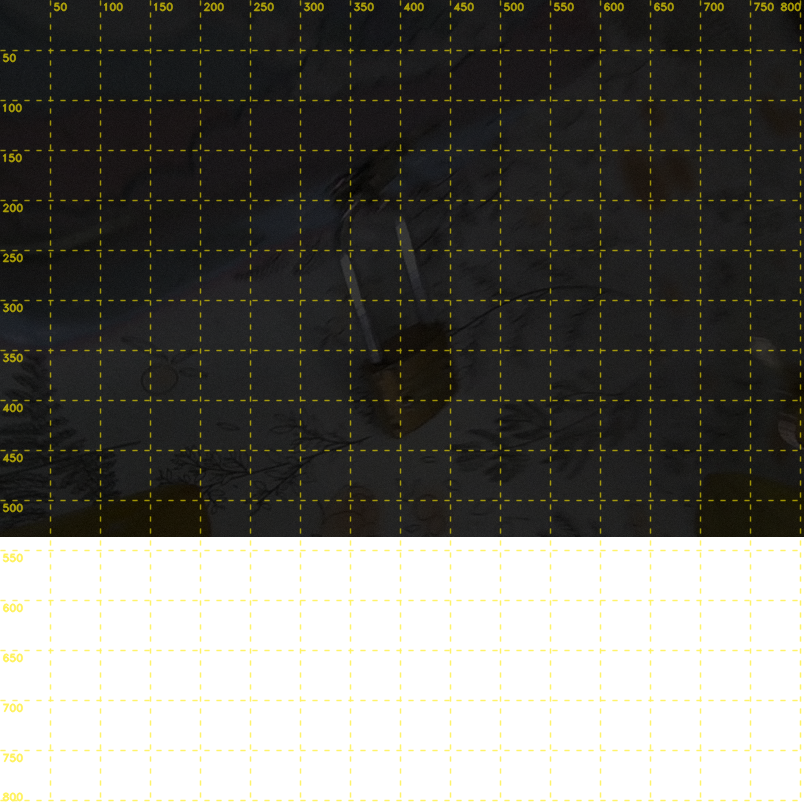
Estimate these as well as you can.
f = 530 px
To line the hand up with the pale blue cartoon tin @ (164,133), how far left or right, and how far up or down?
left 1.8 in, up 2.4 in
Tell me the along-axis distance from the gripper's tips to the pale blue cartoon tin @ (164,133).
0.6 in
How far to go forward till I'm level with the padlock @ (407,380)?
2.4 in
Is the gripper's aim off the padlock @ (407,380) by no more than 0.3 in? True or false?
false
